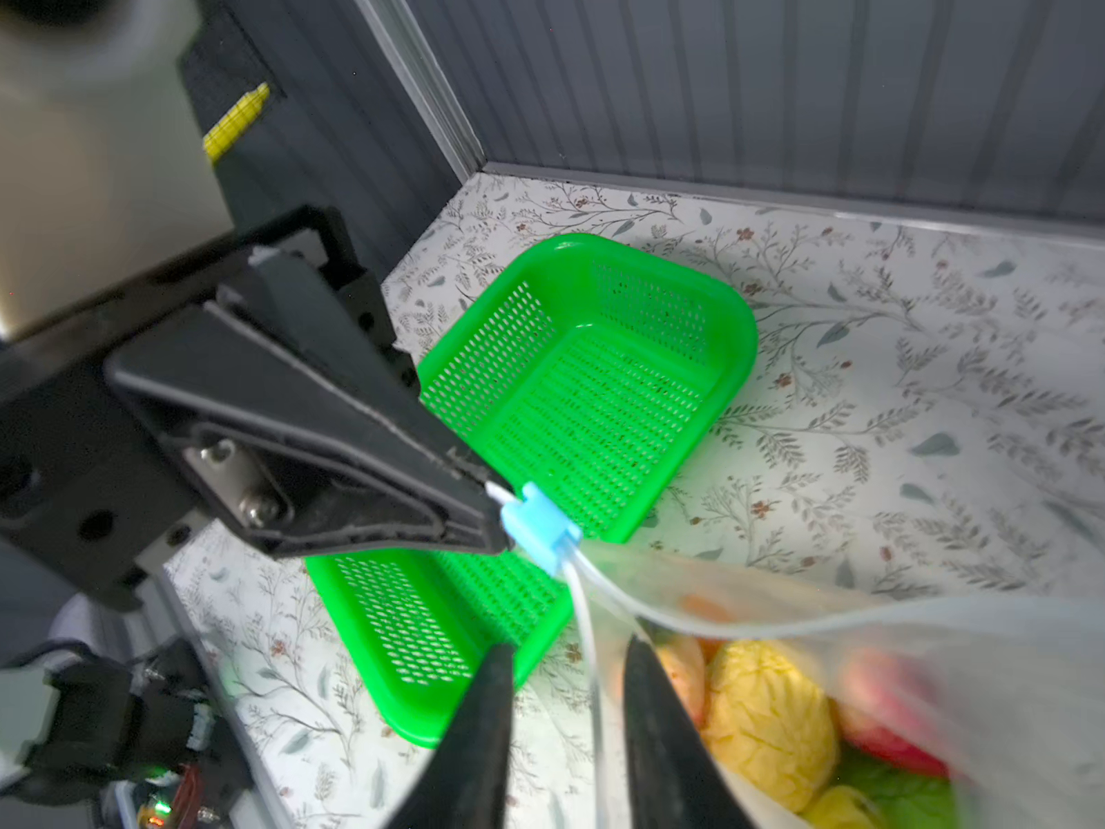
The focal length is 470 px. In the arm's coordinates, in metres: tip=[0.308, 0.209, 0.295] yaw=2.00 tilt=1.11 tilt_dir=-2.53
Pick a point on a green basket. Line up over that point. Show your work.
Green basket: at (592, 364)
Spot straight below the gripper: (693, 714)
Error right in the image ≈ -0.072 m
Error up in the image ≈ 0.304 m
Image right, in the arm's axes = (cos(yaw), sin(yaw)) = (cos(2.00), sin(2.00)) = (-0.416, 0.909)
Image up, in the arm's axes = (-sin(yaw), cos(yaw)) = (-0.909, -0.416)
Move = error right × image right + error up × image up = -0.072 × (-0.416, 0.909) + 0.304 × (-0.909, -0.416) = (-0.246, -0.192) m
Goal = tip + move = (0.308, 0.209) + (-0.246, -0.192) = (0.062, 0.017) m
Length of the move = √((-0.246)² + (-0.192)²) = 0.312 m
Lined up before the move (within 0.02 m)? 0.312 ≥ 0.02, so no
